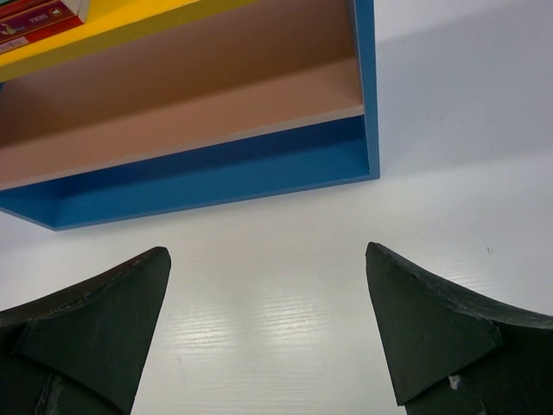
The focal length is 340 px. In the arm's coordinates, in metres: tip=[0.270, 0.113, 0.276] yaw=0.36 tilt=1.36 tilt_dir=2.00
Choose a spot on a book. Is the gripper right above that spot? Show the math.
Book: pixel (15, 25)
Where the gripper would land: (345, 330)
Error right in the picture: about -0.162 m
Error up in the picture: about 0.163 m
Picture right, in the arm's axes = (cos(yaw), sin(yaw)) = (cos(0.36), sin(0.36)) = (0.936, 0.352)
Picture up, in the arm's axes = (-sin(yaw), cos(yaw)) = (-0.352, 0.936)
Move = error right * picture right + error up * picture up = -0.162 * (0.936, 0.352) + 0.163 * (-0.352, 0.936) = (-0.209, 0.096) m
Target = tip + move = (0.270, 0.113) + (-0.209, 0.096) = (0.061, 0.209) m
Distance to move = sqrt((-0.209)^2 + 0.096^2) = 0.230 m
Lined up (within 0.02 m)? 0.230 >= 0.02, so no
